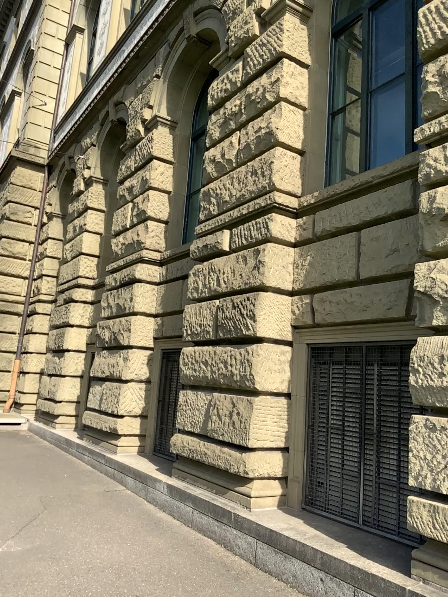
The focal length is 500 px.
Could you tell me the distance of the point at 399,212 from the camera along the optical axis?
4098 mm

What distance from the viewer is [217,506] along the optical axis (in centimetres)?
472

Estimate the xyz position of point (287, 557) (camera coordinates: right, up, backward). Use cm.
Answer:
(49, -202, -381)

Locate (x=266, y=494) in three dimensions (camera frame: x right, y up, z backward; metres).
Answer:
(0.39, -1.84, -4.57)

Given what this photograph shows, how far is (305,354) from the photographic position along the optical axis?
490cm

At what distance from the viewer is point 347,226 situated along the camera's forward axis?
4.57 meters

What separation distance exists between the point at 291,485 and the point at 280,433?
1.74 ft

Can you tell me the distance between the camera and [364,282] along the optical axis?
4.29 metres

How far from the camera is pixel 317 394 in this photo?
482cm

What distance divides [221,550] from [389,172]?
3.51m

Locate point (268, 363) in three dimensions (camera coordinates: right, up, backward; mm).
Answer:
(429, -681, -4758)

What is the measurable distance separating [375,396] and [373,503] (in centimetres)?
86

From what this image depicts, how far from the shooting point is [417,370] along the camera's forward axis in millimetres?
3227

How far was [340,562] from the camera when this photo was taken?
339 centimetres

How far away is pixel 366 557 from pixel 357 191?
2.95m

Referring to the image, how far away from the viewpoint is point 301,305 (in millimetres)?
4895
